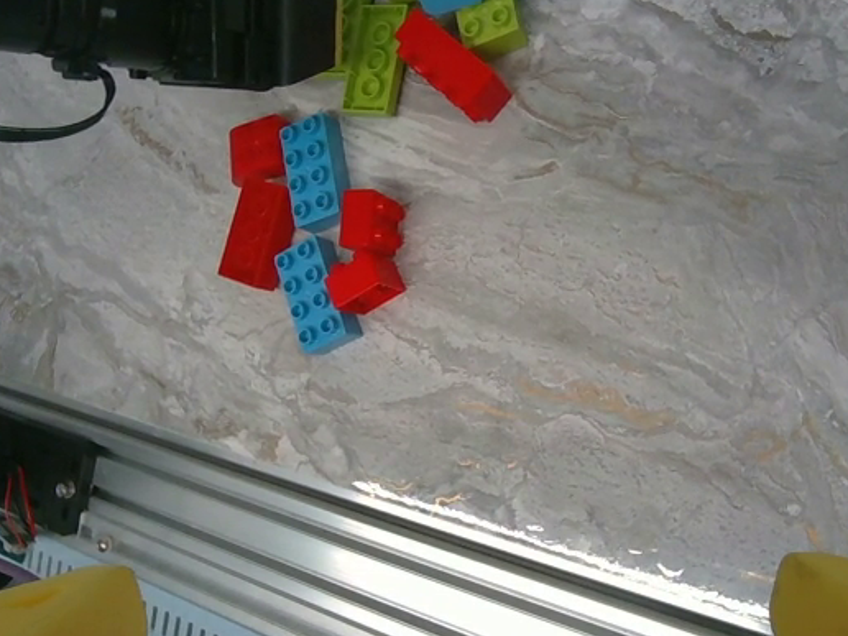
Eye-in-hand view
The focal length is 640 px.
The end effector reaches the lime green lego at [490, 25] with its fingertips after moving 0.021 m to the right, 0.082 m up and 0.309 m forward.
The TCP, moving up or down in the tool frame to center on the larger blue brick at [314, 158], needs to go 0.012 m up.
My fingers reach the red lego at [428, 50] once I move 0.012 m to the left, 0.070 m up and 0.303 m forward.
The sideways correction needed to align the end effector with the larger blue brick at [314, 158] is 0.080 m to the left.
